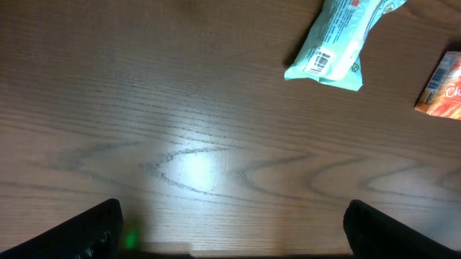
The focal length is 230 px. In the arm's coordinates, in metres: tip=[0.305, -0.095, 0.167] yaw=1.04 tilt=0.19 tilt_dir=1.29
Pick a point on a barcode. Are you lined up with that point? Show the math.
Barcode: at (434, 83)
Spot straight below the gripper: (201, 96)
Gap right in the image ≈ 0.289 m
Gap up in the image ≈ 0.011 m
Image right, in the arm's axes = (cos(yaw), sin(yaw)) = (cos(1.04), sin(1.04)) = (0.506, 0.862)
Image up, in the arm's axes = (-sin(yaw), cos(yaw)) = (-0.862, 0.506)
Move = gap right × image right + gap up × image up = 0.289 × (0.506, 0.862) + 0.011 × (-0.862, 0.506) = (0.137, 0.255) m
New position = tip + move = (0.305, -0.095) + (0.137, 0.255) = (0.442, 0.160) m
Distance to move = √(0.137² + 0.255²) = 0.289 m
Lined up (within 0.02 m)? 0.289 ≥ 0.02, so no
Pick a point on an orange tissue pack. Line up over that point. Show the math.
Orange tissue pack: at (439, 103)
Spot straight below the gripper: (201, 96)
Gap right in the image ≈ 0.292 m
Gap up in the image ≈ -0.012 m
Image right, in the arm's axes = (cos(yaw), sin(yaw)) = (cos(1.04), sin(1.04)) = (0.506, 0.862)
Image up, in the arm's axes = (-sin(yaw), cos(yaw)) = (-0.862, 0.506)
Move = gap right × image right + gap up × image up = 0.292 × (0.506, 0.862) + (-0.012) × (-0.862, 0.506) = (0.158, 0.246) m
New position = tip + move = (0.305, -0.095) + (0.158, 0.246) = (0.463, 0.151) m
Distance to move = √(0.158² + 0.246²) = 0.292 m
Lined up before the move (within 0.02 m)? 0.292 ≥ 0.02, so no
